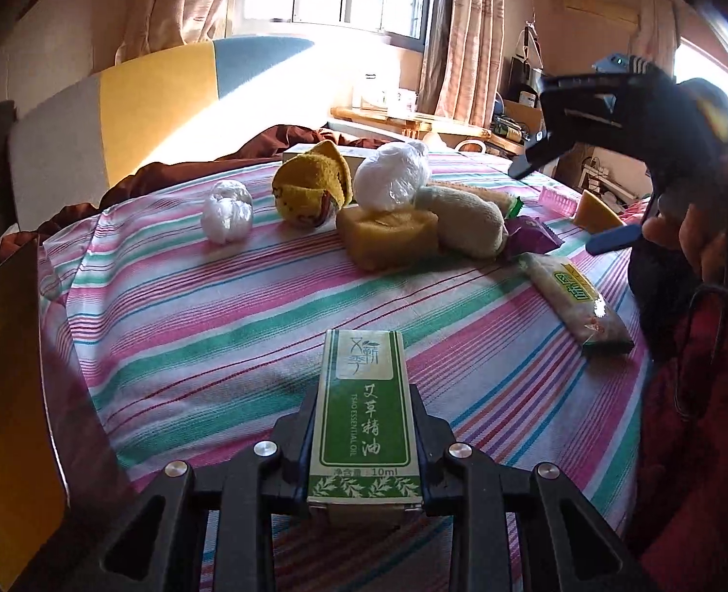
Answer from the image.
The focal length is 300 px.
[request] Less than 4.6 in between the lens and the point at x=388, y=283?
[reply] No.
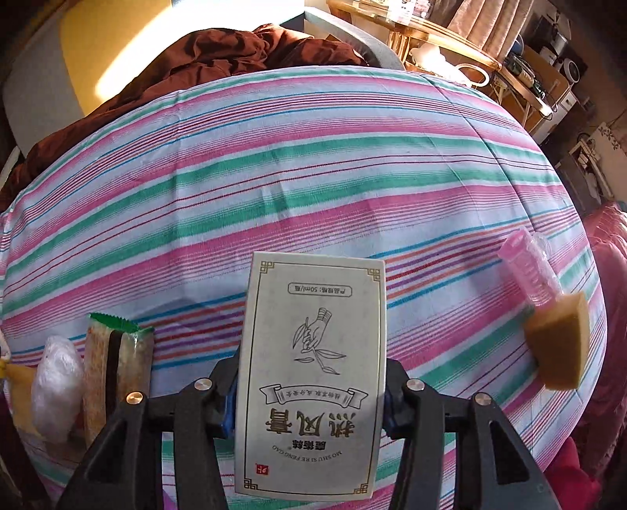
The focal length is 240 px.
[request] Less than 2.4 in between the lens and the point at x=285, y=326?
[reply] No.
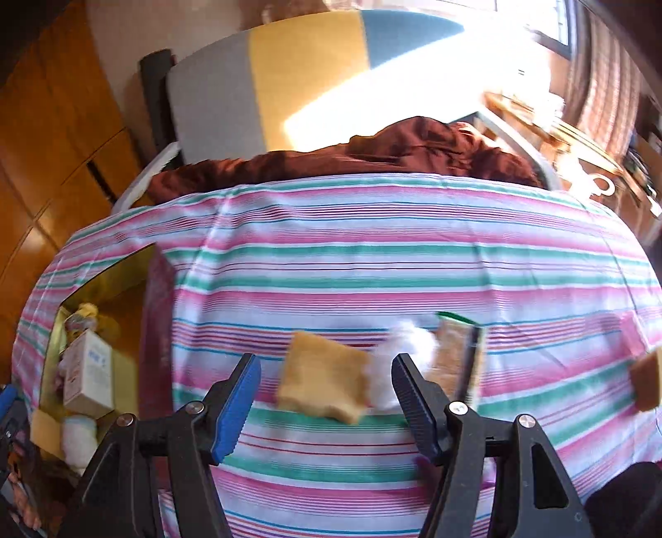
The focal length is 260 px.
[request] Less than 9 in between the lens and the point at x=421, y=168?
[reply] No.
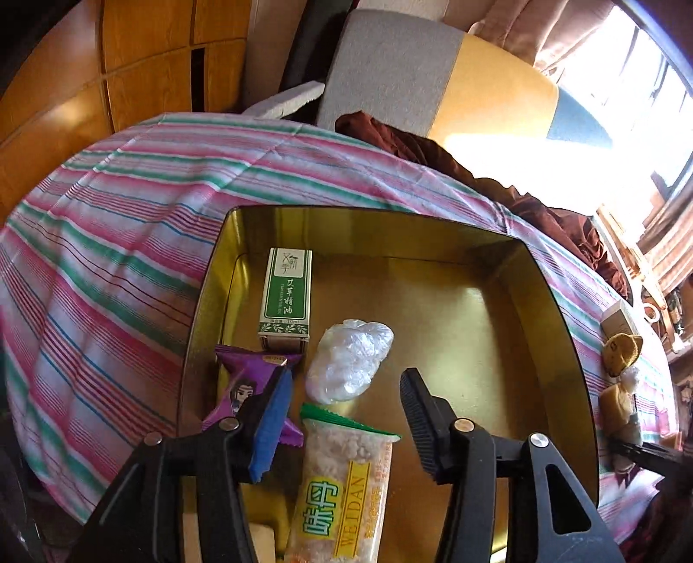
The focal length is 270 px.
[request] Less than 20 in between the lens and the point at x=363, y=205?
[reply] Yes.
